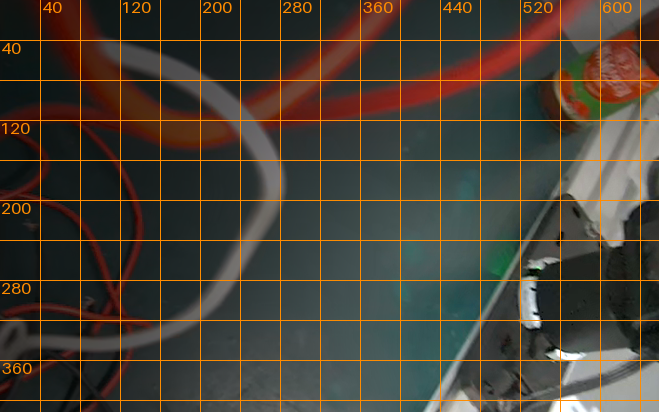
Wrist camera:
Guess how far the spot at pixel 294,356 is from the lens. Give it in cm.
33.0 cm
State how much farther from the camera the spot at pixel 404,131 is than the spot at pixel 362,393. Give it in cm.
8.6 cm
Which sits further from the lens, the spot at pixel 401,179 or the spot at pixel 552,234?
the spot at pixel 552,234
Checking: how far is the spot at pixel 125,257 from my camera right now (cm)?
28.6 cm
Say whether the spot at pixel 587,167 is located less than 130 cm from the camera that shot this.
yep
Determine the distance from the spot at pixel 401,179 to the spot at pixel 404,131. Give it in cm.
3.5 cm
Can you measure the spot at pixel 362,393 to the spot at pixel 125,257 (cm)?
16.3 cm
